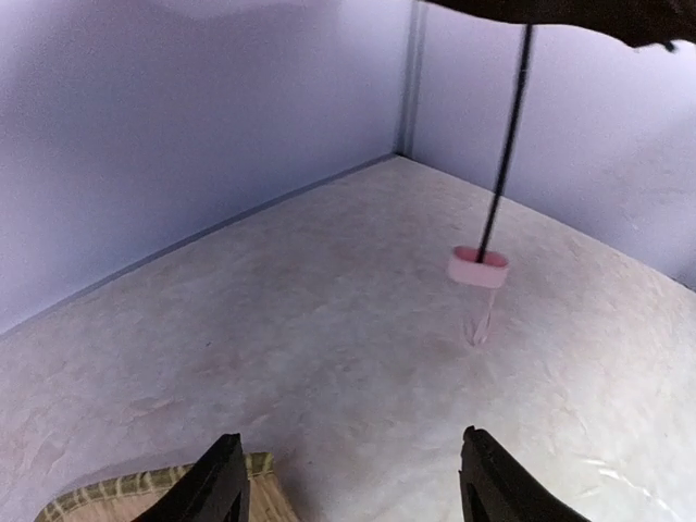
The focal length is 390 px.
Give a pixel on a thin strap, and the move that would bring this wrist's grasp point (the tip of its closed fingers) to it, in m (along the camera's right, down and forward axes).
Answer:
[482,325], offset (0.147, 0.020, 0.312)

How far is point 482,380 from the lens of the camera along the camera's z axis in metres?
0.35

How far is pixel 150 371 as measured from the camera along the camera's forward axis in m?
0.33

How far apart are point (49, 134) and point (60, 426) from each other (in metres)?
0.31

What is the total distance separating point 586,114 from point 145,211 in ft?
2.42

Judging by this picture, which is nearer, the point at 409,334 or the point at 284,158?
the point at 409,334

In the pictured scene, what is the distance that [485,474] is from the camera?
0.08 meters

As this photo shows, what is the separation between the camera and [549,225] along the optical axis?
60.6cm

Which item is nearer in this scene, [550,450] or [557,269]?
[550,450]

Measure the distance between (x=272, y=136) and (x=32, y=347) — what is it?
1.507 feet

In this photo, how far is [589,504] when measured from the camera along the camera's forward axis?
0.23 metres

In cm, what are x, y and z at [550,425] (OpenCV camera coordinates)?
(18.7, 15.2, 30.1)

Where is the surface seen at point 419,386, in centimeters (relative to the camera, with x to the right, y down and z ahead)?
(6.5, 11.6, 34.0)

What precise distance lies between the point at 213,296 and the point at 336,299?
14.1cm

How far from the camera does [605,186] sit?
59.5 centimetres

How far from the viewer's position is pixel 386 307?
16.80 inches

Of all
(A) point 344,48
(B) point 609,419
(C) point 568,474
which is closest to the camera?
(C) point 568,474

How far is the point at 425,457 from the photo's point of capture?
28.1 centimetres
